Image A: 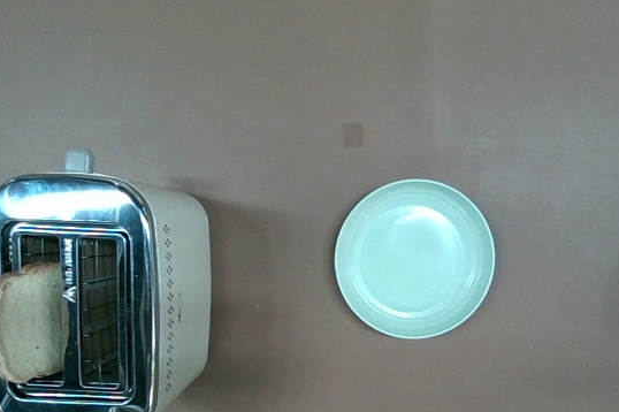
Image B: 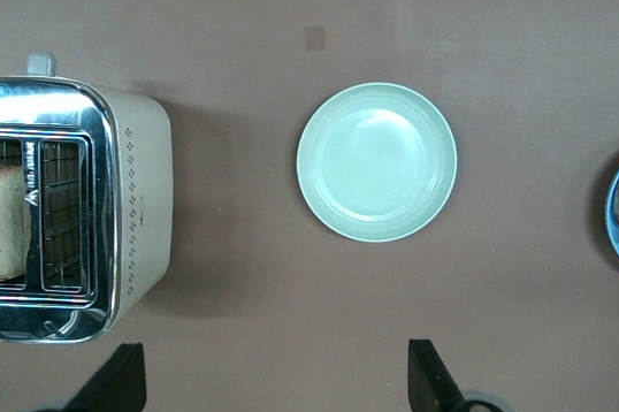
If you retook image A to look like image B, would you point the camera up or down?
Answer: Down.
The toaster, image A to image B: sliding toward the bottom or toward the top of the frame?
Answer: Toward the top.
